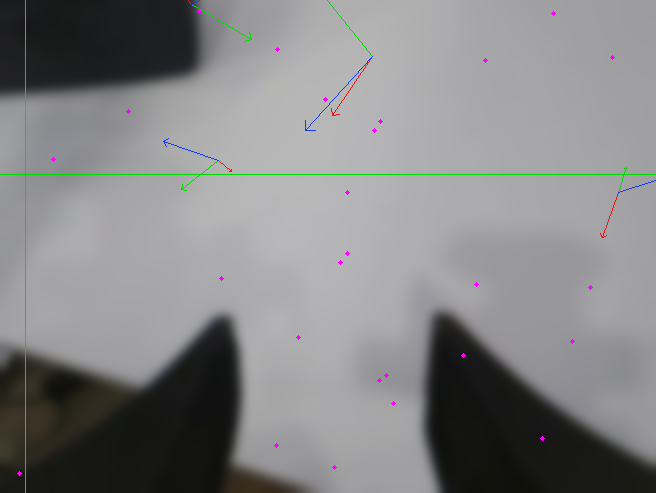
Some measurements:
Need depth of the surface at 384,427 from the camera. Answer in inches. 13.1 inches
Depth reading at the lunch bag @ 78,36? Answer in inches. 17.9 inches
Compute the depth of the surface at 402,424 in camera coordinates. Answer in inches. 13.1 inches
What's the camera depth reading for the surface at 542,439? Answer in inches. 2.9 inches
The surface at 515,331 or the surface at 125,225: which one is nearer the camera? the surface at 515,331
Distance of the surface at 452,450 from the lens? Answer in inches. 4.0 inches
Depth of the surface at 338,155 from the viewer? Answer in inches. 17.7 inches
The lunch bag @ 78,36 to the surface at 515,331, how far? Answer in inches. 16.0 inches
